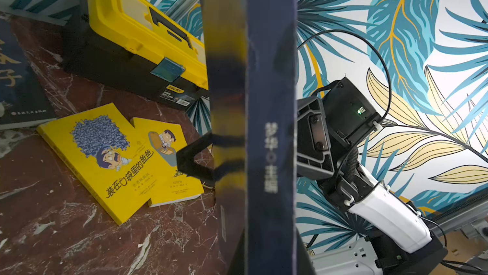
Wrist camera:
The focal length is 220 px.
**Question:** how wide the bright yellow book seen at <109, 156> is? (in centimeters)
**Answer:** Approximately 14.3 cm

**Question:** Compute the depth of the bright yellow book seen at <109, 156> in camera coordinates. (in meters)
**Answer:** Approximately 0.434 m

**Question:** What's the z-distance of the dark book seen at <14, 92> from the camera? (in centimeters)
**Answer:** Approximately 35.8 cm

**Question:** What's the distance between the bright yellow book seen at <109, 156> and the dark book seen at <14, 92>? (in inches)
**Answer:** Approximately 6.7 in

